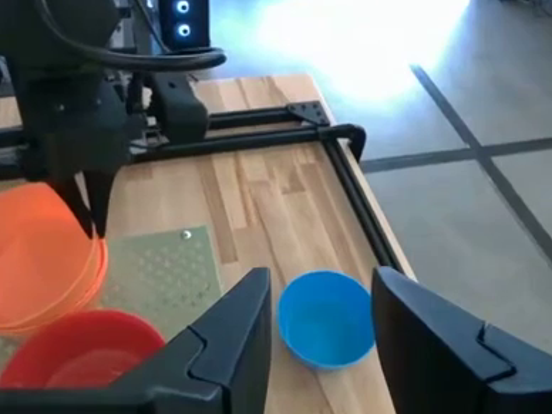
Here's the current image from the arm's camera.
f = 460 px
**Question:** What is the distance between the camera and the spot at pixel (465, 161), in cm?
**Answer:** approximately 210 cm

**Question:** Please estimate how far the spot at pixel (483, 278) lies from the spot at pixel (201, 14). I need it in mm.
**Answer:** approximately 1762 mm

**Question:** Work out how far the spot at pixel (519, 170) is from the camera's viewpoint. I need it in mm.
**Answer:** approximately 2097 mm

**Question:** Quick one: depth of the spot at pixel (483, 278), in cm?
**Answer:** approximately 168 cm

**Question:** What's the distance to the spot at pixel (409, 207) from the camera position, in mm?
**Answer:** approximately 1880 mm

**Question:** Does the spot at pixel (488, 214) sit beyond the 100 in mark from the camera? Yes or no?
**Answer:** no

